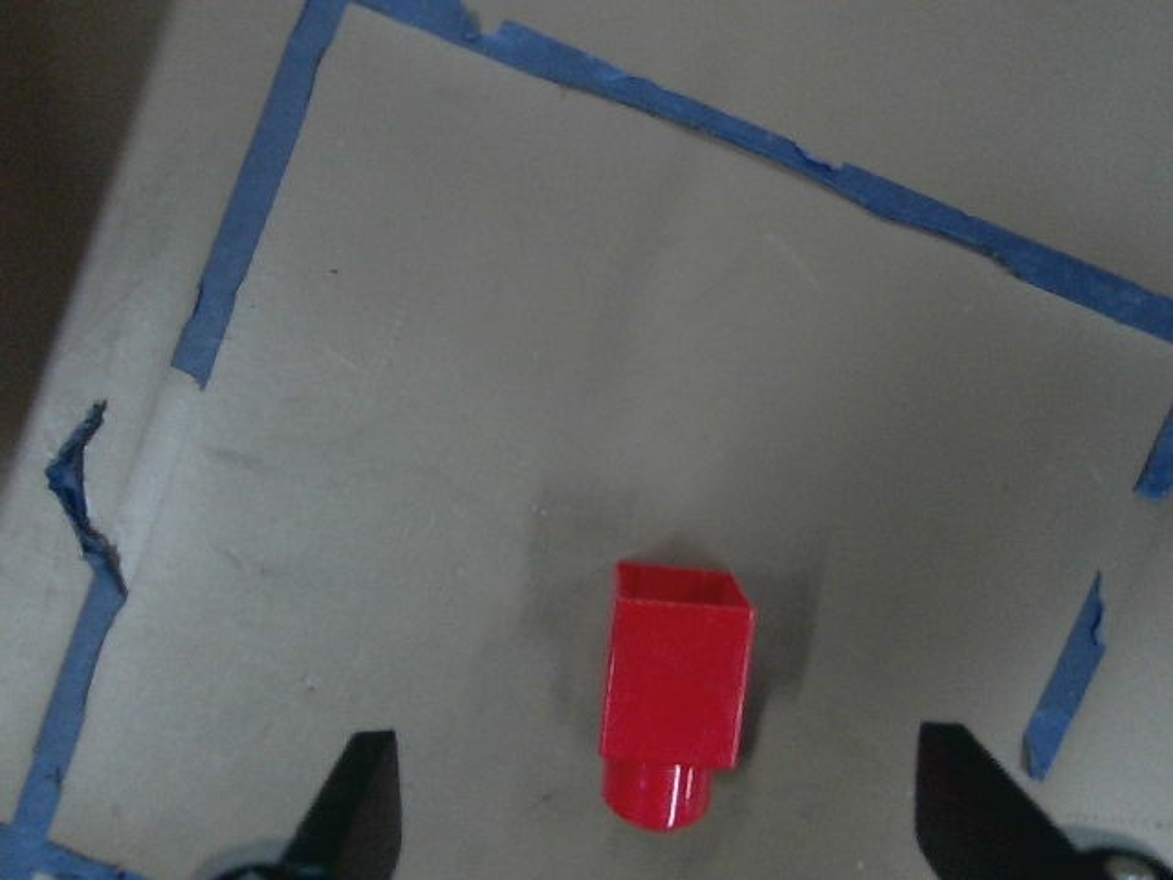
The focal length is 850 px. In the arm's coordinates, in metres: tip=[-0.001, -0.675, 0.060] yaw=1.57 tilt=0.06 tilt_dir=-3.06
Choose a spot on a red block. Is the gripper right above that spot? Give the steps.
Red block: pixel (682, 631)
Going straight down, the gripper lands at: (646, 702)
Offset right in the picture: about 0.008 m
Offset up in the picture: about 0.016 m
Picture right, in the arm's axes = (cos(yaw), sin(yaw)) = (cos(1.57), sin(1.57)) = (0.001, 1.000)
Picture up, in the arm's axes = (-sin(yaw), cos(yaw)) = (-1.000, 0.001)
Move = offset right * picture right + offset up * picture up = 0.008 * (0.001, 1.000) + 0.016 * (-1.000, 0.001) = (-0.016, 0.008) m
Goal = tip + move = (-0.001, -0.675) + (-0.016, 0.008) = (-0.017, -0.667) m
Distance to move = sqrt((-0.016)^2 + 0.008^2) = 0.018 m
Lined up (within 0.02 m)? 0.018 < 0.02, so yes
